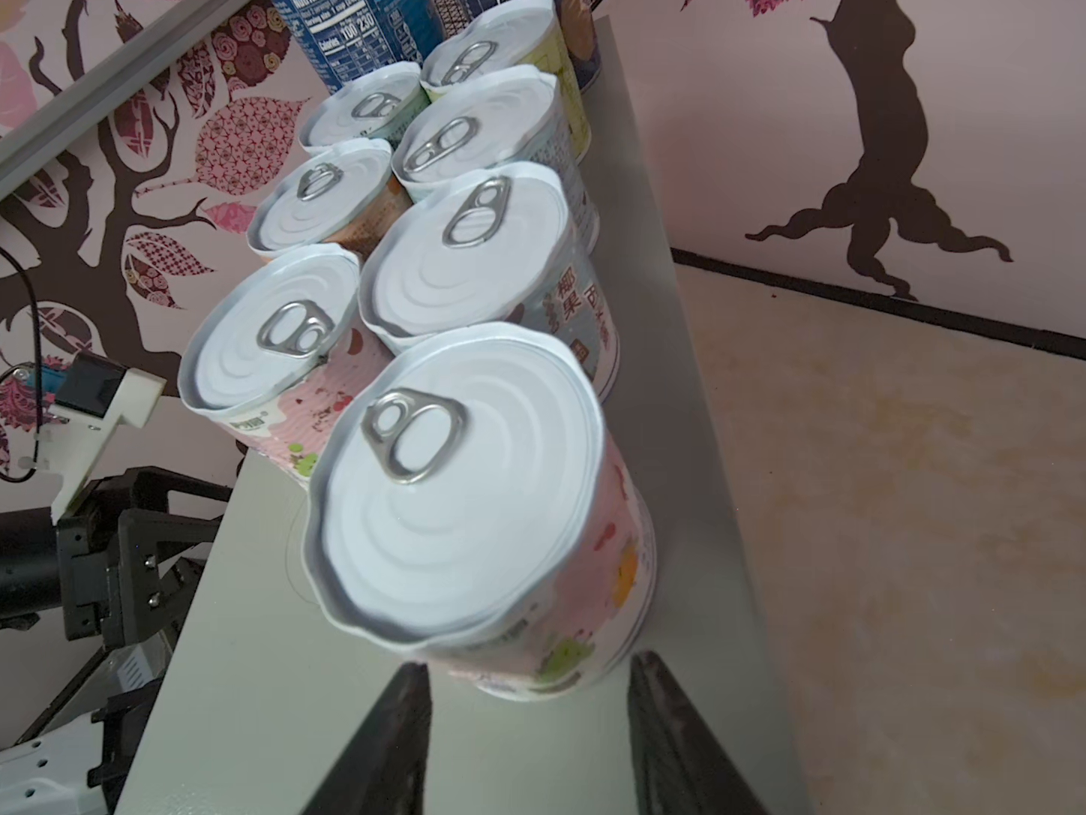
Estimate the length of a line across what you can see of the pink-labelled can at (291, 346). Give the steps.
True span ≈ 7.2 cm
Edges: (232, 435), (354, 255)
Span in the image = √((354 − 232)² + (435 − 255)²) = 217 px
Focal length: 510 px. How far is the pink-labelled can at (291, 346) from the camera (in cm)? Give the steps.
Distance from the camera = focal length × true span ÷ span in the image = 510 × 7.2 ÷ 217 = 16.9 cm
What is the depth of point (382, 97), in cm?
26.4
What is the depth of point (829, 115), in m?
0.498
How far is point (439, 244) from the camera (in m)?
0.167
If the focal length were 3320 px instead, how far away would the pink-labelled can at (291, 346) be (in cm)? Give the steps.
Distance from the camera = focal length × true span ÷ span in the image = 3320 × 7.2 ÷ 217 = 110.2 cm
